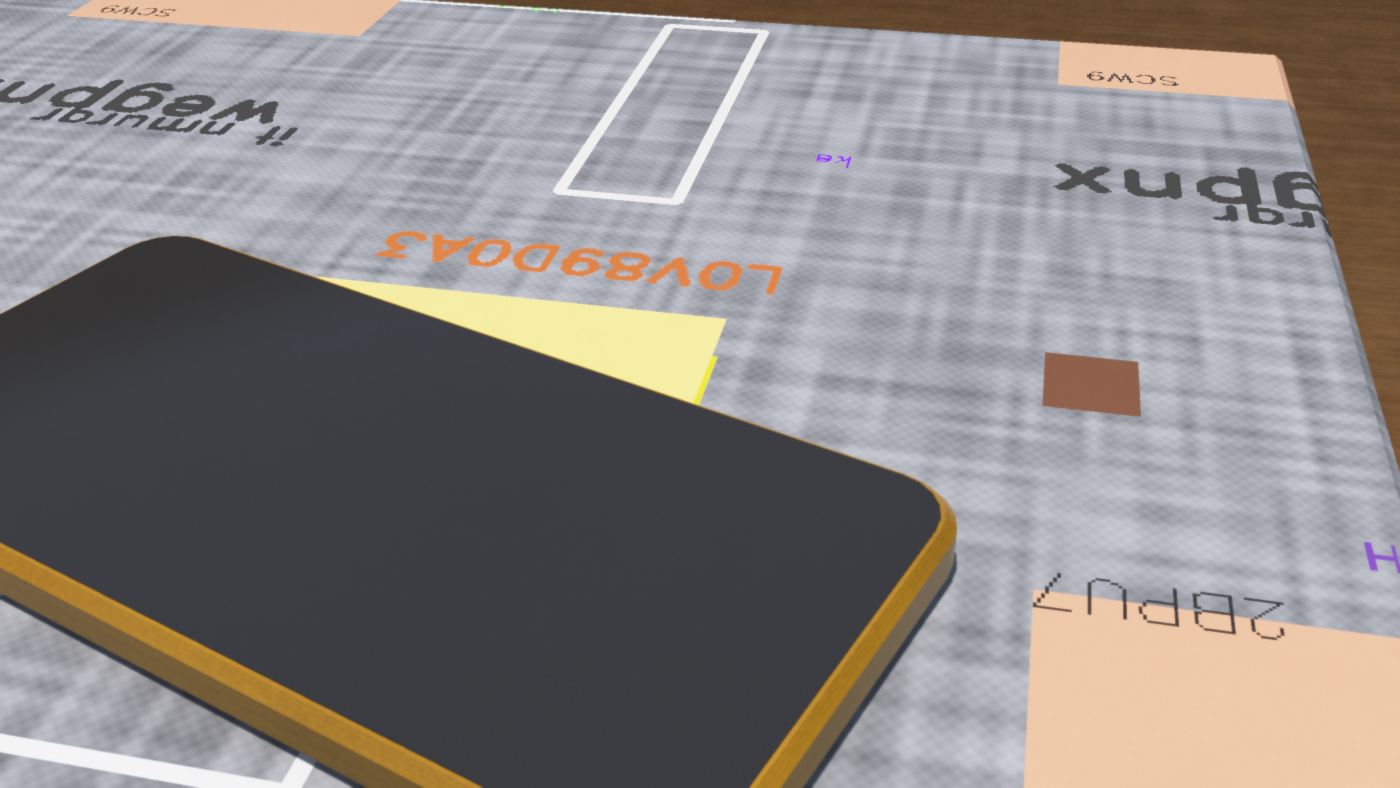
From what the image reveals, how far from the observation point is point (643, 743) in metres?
0.144

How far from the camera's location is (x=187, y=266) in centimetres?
22.6

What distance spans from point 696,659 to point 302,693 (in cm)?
4.1

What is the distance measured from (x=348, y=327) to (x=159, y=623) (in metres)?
0.062

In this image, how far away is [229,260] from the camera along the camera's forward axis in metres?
0.227

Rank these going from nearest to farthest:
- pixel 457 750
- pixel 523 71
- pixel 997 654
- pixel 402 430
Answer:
1. pixel 457 750
2. pixel 997 654
3. pixel 402 430
4. pixel 523 71

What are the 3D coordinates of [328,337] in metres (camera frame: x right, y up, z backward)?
(-0.053, 0.008, -0.208)

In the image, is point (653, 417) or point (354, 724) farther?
point (653, 417)

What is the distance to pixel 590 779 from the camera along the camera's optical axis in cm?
14.0

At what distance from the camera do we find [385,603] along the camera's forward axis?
0.161 meters

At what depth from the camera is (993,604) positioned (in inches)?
6.75

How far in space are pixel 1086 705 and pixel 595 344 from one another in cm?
9.5

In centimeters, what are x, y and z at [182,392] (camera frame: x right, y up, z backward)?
(-7.0, 0.0, -19.7)

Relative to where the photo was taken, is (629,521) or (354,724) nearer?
(354,724)

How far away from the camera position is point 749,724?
14.6cm

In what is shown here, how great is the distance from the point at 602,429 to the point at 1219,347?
96mm

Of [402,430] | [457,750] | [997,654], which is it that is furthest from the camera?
[402,430]

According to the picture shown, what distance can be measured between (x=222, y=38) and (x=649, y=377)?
17.5 cm

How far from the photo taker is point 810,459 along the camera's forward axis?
0.182 m

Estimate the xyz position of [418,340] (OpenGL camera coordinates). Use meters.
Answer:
(-0.040, 0.008, -0.207)

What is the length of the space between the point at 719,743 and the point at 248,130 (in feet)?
0.631

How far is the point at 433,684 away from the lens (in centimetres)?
15.1
